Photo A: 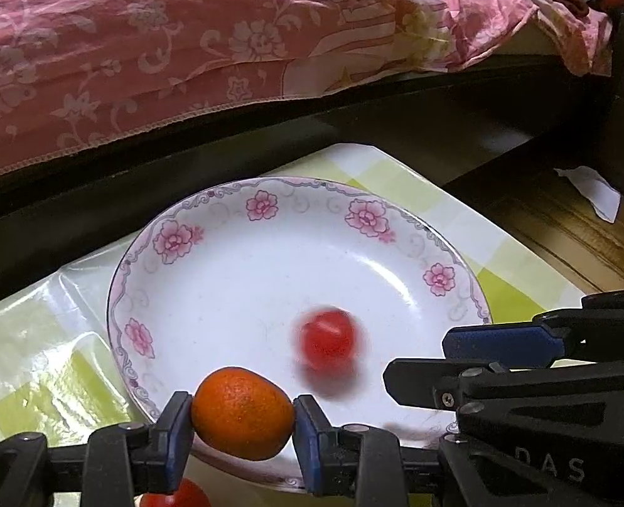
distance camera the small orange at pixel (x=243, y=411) 12.7 cm
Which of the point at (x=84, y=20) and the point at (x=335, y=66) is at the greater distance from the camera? the point at (x=335, y=66)
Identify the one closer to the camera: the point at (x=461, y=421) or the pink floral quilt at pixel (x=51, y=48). the point at (x=461, y=421)
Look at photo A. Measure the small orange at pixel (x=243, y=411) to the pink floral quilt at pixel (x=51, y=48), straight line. 19.7 cm
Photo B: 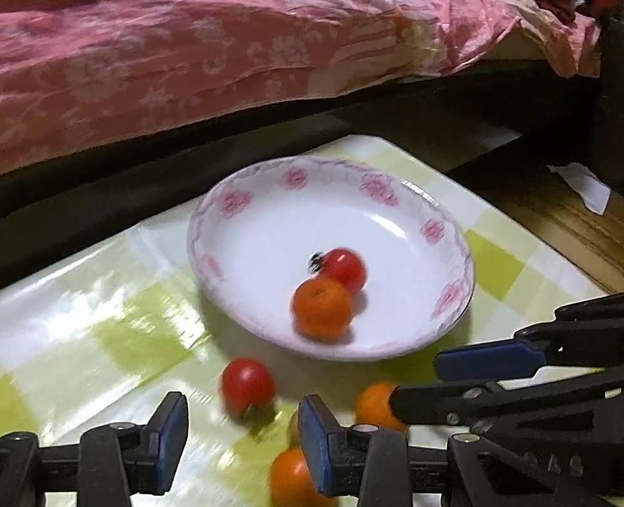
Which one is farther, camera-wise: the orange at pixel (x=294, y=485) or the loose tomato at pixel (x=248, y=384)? the loose tomato
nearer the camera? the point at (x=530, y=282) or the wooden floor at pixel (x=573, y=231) the point at (x=530, y=282)
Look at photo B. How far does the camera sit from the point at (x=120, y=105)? 28.4 cm
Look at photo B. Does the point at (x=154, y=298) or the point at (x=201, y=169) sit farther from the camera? the point at (x=201, y=169)
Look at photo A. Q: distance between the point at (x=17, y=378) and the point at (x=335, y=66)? 30.0 cm
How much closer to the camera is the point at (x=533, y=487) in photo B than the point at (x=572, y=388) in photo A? 3.4 cm
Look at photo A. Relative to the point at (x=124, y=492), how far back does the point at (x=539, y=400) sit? 3.9 cm
